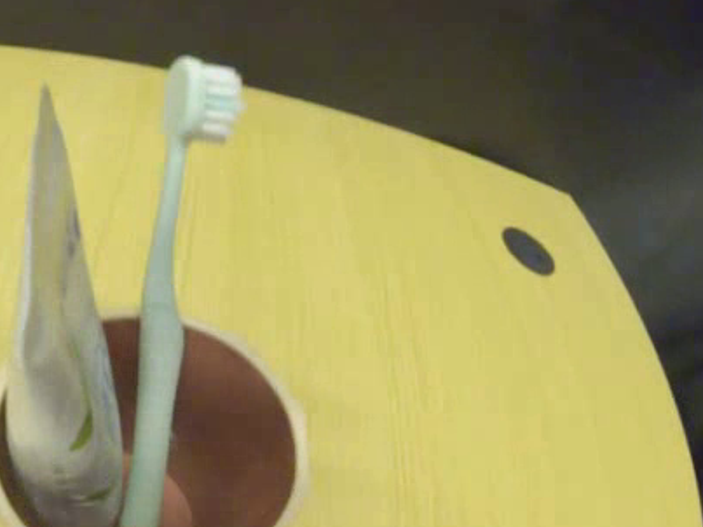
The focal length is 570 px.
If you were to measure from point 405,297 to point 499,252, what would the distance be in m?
0.13

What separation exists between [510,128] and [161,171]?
33.8 cm

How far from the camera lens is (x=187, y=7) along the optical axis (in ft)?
1.25

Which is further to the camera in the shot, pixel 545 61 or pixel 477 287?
pixel 545 61

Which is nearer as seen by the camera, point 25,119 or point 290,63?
point 25,119

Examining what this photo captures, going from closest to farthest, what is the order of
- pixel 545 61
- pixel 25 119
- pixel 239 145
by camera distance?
pixel 25 119 → pixel 239 145 → pixel 545 61

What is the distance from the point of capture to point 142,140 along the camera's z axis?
34.0 centimetres

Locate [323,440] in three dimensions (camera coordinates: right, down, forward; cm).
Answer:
(-0.9, 8.6, 23.4)

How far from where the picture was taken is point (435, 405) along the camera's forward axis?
0.28m

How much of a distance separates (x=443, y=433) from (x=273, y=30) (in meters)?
0.34

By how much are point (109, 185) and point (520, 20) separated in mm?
359

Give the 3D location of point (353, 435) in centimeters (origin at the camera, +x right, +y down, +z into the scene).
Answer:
(0.4, 8.6, 24.4)

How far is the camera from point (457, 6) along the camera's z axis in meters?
0.40

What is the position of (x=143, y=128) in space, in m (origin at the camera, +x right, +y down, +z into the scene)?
(-0.133, -0.107, 0.352)

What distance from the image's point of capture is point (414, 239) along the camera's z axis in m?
0.38

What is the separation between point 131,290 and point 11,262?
0.196 ft

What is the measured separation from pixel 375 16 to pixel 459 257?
8.44 inches

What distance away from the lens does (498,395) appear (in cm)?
30.8

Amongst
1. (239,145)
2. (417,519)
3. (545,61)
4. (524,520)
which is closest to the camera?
(417,519)

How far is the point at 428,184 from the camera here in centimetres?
44.8

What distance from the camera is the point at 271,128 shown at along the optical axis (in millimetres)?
415

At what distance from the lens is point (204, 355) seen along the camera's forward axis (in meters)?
0.14

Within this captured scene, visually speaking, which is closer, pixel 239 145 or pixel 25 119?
pixel 25 119
